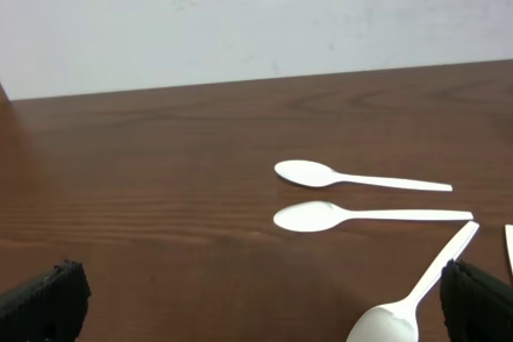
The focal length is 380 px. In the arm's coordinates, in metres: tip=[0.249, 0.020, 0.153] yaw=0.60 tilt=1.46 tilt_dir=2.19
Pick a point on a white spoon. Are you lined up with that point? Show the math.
White spoon: at (385, 335)
Spot straight below the gripper: below the image
Gap right in the image ≈ 0.064 m
Gap up in the image ≈ 0.077 m
Image right, in the arm's axes = (cos(yaw), sin(yaw)) = (cos(0.60), sin(0.60)) = (0.825, 0.565)
Image up, in the arm's axes = (-sin(yaw), cos(yaw)) = (-0.565, 0.825)
Move = gap right × image right + gap up × image up = 0.064 × (0.825, 0.565) + 0.077 × (-0.565, 0.825) = (0.009, 0.100) m
New position = tip + move = (0.249, 0.020) + (0.009, 0.100) = (0.258, 0.120) m
Distance to move = √(0.009² + 0.100²) = 0.100 m
Lined up (within 0.02 m)? 0.100 ≥ 0.02, so no
